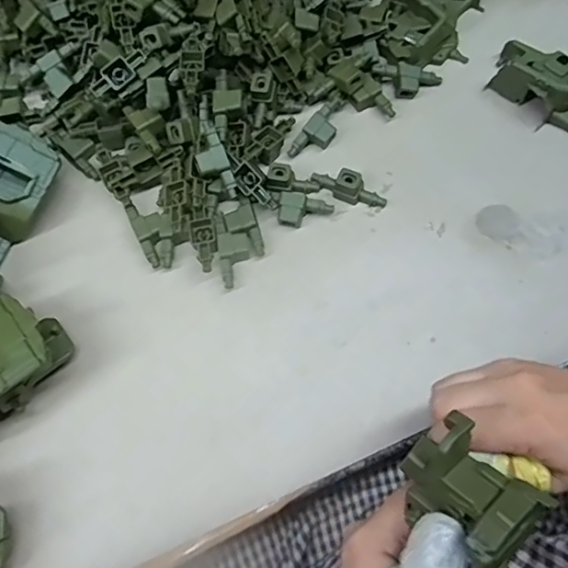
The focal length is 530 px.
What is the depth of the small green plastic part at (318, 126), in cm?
47.9
